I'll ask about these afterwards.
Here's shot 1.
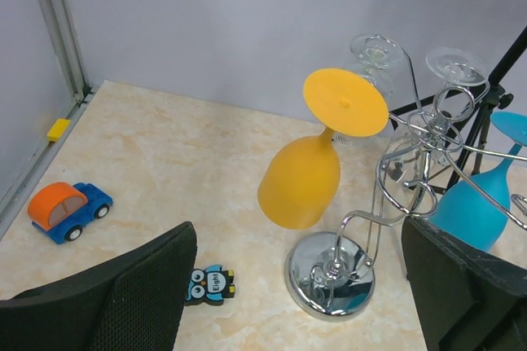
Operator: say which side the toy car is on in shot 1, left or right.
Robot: left
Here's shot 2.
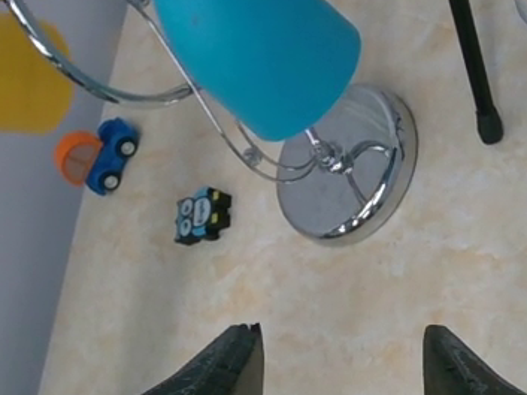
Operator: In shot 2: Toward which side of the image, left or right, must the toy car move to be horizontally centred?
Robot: right
